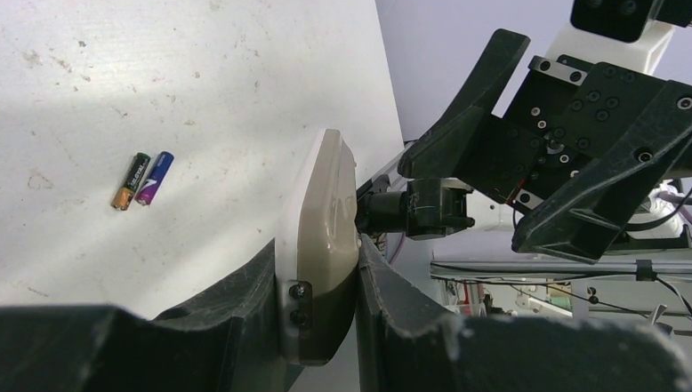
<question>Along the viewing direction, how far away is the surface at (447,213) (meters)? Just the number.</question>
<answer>0.505</answer>
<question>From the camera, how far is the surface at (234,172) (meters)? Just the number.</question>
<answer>0.360</answer>
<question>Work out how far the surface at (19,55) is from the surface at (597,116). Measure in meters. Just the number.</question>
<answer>0.334</answer>
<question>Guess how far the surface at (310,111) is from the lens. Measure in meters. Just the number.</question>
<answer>0.485</answer>
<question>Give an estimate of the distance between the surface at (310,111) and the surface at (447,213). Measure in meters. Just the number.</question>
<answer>0.220</answer>
